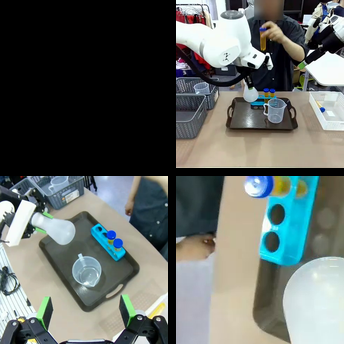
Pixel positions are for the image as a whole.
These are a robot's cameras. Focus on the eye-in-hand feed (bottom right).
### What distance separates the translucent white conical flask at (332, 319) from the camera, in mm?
Roughly 159 mm.

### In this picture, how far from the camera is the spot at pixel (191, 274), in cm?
Depth: 201.3 cm.

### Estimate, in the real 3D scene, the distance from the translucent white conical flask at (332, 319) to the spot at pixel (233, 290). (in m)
Around 0.367 m, point to point.

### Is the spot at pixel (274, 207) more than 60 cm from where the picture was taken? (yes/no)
no

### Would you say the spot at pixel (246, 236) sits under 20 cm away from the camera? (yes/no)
no

